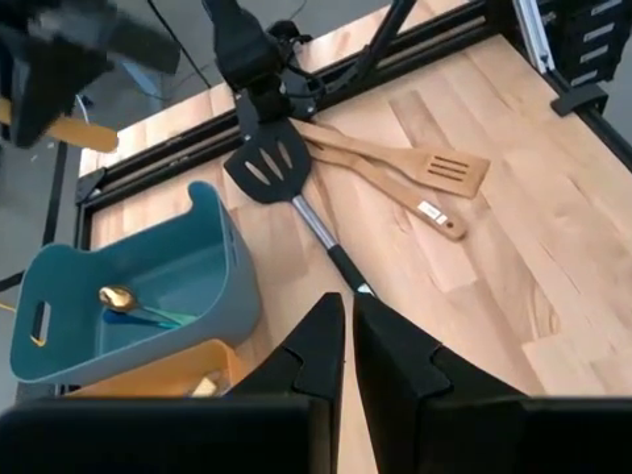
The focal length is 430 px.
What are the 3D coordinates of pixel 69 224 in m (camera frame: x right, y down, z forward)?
(-1.264, -0.064, 2.152)

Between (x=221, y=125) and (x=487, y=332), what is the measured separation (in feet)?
1.72

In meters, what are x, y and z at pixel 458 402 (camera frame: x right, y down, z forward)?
(0.019, 0.022, 0.056)

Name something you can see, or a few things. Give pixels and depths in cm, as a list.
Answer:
- gold spoon (120,299): 57.4 cm

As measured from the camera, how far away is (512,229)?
0.48 m

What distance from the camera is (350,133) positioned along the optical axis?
2.089ft

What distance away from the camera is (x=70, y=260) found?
556 mm

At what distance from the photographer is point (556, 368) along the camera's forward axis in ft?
1.32

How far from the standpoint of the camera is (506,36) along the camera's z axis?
637mm

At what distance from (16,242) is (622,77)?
9.253 feet

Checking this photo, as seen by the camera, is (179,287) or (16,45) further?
(179,287)

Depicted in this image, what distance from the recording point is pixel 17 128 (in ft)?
0.85

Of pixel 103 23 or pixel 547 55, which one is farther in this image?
pixel 547 55

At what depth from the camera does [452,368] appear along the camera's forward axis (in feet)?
0.22

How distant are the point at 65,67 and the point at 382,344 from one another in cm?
27.4

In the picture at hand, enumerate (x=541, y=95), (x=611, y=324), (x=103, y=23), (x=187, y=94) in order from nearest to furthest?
1. (x=103, y=23)
2. (x=611, y=324)
3. (x=541, y=95)
4. (x=187, y=94)

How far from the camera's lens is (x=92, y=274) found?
581 mm

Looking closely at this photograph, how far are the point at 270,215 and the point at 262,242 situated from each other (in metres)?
0.04
